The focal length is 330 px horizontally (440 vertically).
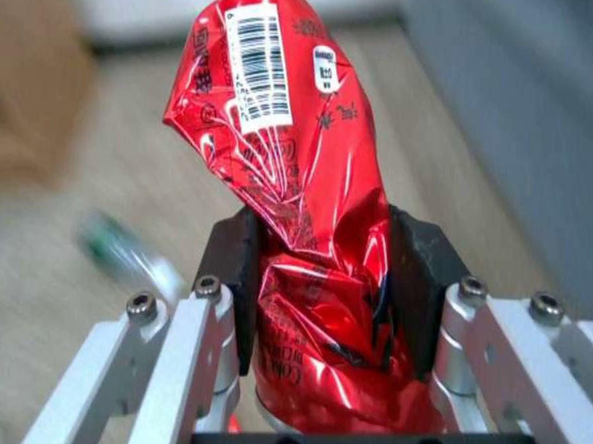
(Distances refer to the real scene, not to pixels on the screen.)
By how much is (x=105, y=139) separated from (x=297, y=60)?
650mm

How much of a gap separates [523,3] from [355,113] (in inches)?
16.90

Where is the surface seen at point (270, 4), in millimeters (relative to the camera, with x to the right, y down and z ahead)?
(-10, -64, 127)

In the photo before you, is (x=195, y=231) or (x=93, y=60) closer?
(x=195, y=231)

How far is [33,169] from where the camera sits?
56.7 cm

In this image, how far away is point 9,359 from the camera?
0.41m

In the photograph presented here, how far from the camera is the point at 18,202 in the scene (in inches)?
21.90

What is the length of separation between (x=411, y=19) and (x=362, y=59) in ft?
0.43

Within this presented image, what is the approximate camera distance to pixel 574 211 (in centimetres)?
39.2

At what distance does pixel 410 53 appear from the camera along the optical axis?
30.16 inches

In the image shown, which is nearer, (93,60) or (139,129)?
(139,129)

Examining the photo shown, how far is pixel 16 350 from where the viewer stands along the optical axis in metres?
0.41

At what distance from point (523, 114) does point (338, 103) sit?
443 millimetres

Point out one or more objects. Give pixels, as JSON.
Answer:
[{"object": "crushed red can", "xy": [299, 203]}]

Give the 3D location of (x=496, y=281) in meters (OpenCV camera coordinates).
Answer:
(0.278, 0.061, 0.451)

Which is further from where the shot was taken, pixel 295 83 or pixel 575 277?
pixel 575 277

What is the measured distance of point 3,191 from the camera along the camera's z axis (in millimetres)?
570

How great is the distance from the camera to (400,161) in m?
0.58
